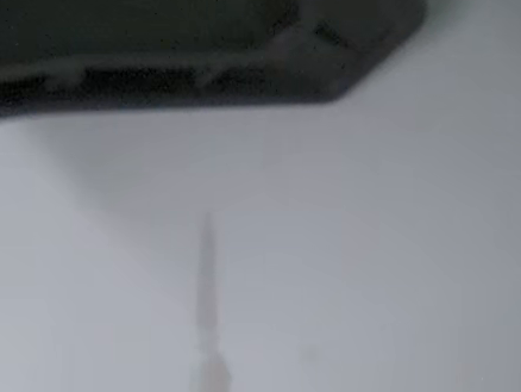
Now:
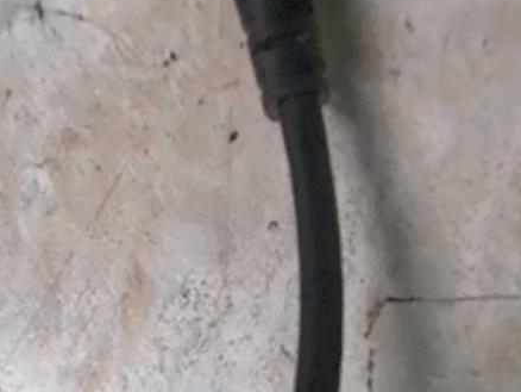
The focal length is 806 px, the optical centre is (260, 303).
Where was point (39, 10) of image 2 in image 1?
out of view
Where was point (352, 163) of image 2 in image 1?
out of view
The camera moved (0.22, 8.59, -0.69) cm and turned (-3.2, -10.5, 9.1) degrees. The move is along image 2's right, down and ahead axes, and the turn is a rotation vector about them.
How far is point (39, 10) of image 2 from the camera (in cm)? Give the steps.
Match in image 1: out of view, so can't triangulate
Depth ≈ 12.6 cm
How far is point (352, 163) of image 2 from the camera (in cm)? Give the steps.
Match in image 1: out of view, so can't triangulate
Depth ≈ 11.0 cm
